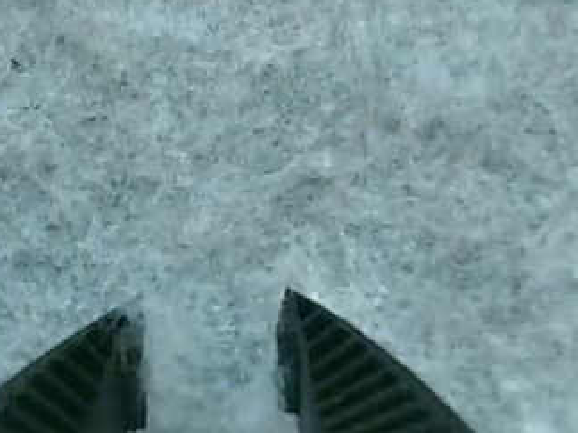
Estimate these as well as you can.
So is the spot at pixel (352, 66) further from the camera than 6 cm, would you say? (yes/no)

Yes

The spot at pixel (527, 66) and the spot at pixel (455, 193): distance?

approx 2.4 cm

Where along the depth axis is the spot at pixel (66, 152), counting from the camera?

I'd estimate 13.3 cm.

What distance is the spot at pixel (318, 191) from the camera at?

The spot at pixel (318, 191) sits about 13.5 cm away.

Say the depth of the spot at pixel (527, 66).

13.9 cm.

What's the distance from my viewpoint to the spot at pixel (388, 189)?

The spot at pixel (388, 189) sits about 13.5 cm away.

